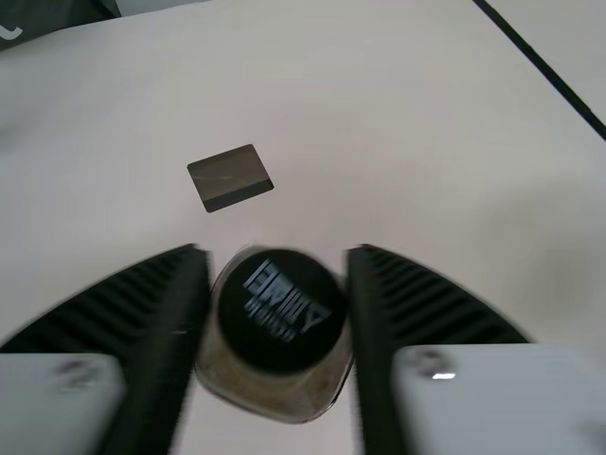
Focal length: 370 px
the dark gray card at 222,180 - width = 6 centimetres
